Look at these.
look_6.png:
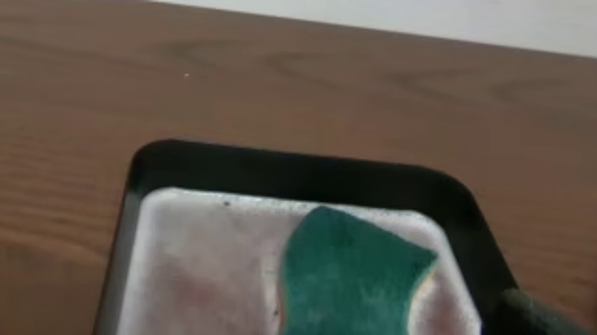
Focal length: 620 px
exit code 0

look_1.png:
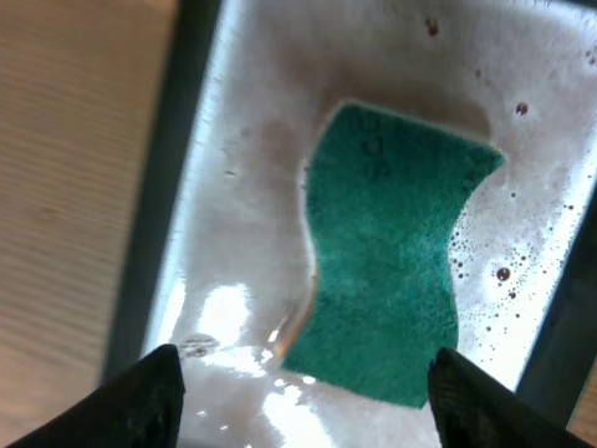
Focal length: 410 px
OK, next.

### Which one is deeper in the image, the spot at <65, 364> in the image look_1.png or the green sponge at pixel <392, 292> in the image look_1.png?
The spot at <65, 364> in the image look_1.png lies farther out.

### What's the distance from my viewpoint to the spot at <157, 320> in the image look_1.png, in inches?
Somewhere near 7.5 inches.

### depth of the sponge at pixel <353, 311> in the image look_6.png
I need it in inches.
The camera is 11.2 inches from the sponge at pixel <353, 311> in the image look_6.png.

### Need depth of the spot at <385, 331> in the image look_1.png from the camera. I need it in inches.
It's 6.8 inches away.

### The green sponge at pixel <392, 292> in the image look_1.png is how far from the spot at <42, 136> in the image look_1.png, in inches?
I'd say 6.8 inches.

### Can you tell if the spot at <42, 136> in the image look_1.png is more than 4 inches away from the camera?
yes

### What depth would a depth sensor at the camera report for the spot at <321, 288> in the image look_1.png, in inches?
That's 7.0 inches.

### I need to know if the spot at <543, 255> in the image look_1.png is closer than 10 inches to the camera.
yes

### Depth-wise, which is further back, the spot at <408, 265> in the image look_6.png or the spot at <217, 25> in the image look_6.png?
It's the spot at <217, 25> in the image look_6.png.

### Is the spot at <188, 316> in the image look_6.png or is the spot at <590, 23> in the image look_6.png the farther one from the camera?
It would be the spot at <590, 23> in the image look_6.png.

